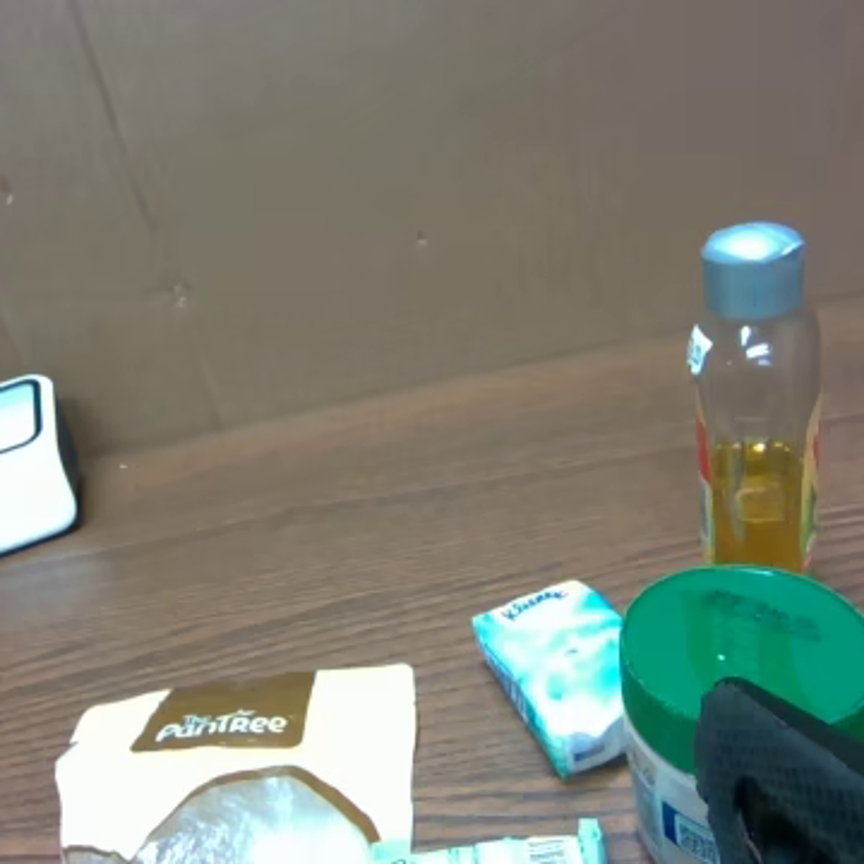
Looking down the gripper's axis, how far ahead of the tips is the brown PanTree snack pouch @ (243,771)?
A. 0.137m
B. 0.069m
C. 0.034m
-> A
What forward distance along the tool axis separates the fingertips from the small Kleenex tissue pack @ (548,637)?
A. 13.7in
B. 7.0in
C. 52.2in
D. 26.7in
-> B
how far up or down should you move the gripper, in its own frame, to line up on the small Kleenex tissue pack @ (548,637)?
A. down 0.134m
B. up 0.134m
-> A
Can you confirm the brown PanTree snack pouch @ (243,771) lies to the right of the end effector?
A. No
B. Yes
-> A
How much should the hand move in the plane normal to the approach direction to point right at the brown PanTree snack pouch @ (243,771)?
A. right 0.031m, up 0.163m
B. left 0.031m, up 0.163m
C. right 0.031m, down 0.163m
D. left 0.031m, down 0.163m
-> D
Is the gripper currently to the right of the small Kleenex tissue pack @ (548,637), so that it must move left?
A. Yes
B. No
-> B
